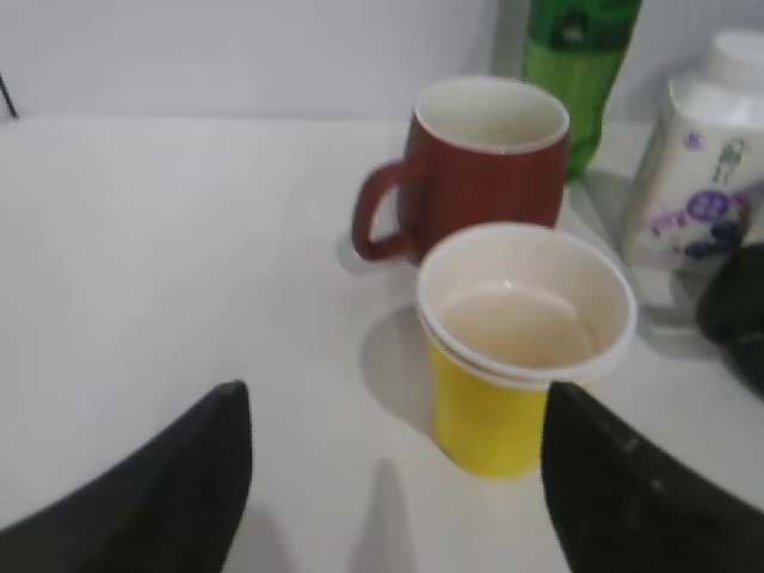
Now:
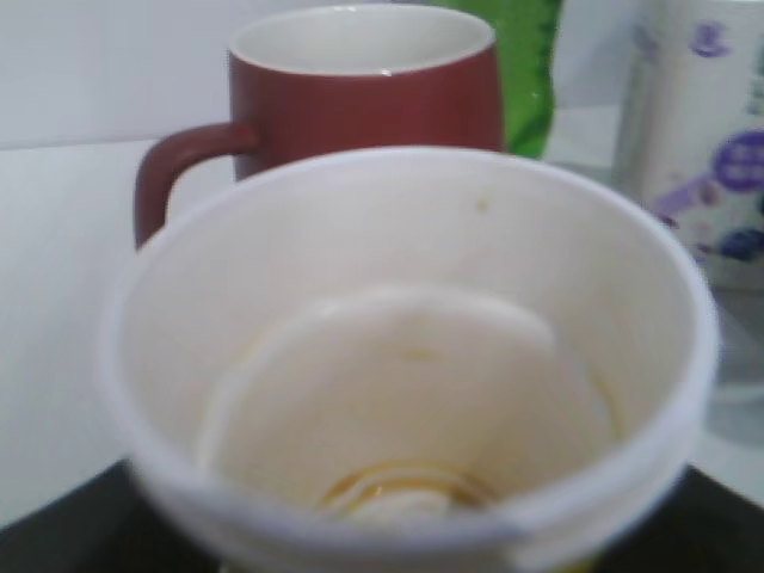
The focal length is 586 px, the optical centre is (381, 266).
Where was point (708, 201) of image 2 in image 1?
[681, 224]
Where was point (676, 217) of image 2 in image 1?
[661, 230]
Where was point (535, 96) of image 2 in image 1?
[588, 128]
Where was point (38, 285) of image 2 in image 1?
[270, 223]
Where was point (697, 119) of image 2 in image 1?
[681, 179]
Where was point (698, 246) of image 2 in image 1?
[672, 247]
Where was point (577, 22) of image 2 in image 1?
[630, 59]
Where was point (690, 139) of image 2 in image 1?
[675, 189]
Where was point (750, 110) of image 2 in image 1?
[713, 179]
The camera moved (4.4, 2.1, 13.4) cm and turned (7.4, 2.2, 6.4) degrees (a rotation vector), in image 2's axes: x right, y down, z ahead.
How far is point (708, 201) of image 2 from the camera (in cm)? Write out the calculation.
Same point in image 1: (681, 224)
Lens distortion: small
Corrected for the turn = (681, 224) rotated by (-7.4, -2.2, -6.4) degrees = (650, 269)
Parallax in y = 269 - 201 = 68 px
Pixels from centre = 269 - 266 = 3 px
Depth = (focal length · move down - pixels from centre · move ahead) / parallax = (586 · 2.1 - 3 · 13.4) / 68 = (1230.6 - 40.2) / 68 = 1190.4 / 68 = 17.5 cm
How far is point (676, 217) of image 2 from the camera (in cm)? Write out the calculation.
Same point in image 1: (661, 230)
Lens distortion: small
Corrected for the turn = (661, 230) rotated by (-7.4, -2.2, -6.4) degrees = (632, 276)
Parallax in y = 276 - 217 = 59 px
Pixels from centre = 276 - 266 = 10 px
Depth = (focal length · move down - pixels from centre · move ahead) / parallax = (586 · 2.1 - 10 · 13.4) / 59 = (1230.6 - 134) / 59 = 1096.6 / 59 = 18.6 cm
